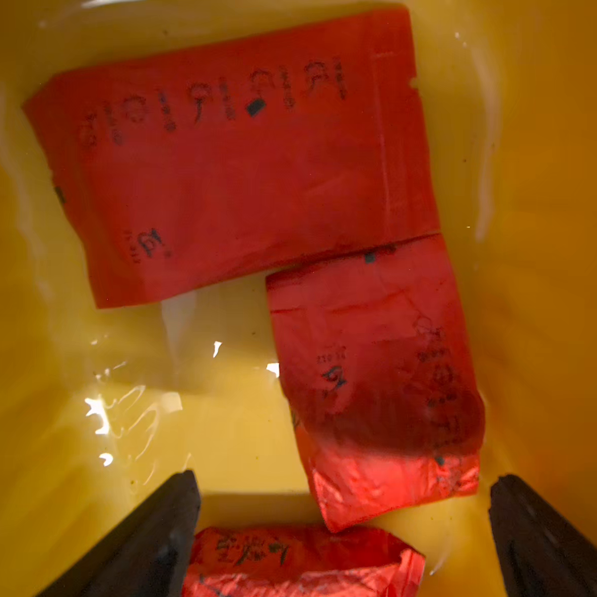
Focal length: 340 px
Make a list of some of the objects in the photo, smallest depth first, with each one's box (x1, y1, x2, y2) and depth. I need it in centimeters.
1. red packet: [24, 7, 439, 308]; 8.5 cm
2. red packet: [267, 236, 484, 531]; 9.5 cm

